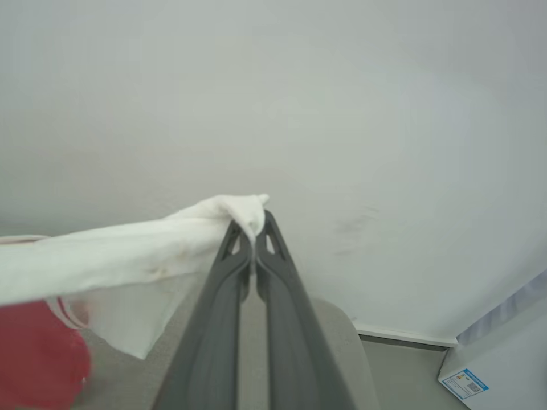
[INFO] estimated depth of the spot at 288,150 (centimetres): 52.7
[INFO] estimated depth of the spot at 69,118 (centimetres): 47.2
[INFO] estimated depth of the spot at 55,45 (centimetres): 40.3
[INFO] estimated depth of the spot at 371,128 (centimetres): 51.0
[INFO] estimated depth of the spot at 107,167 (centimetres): 53.3
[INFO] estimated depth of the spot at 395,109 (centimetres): 49.2
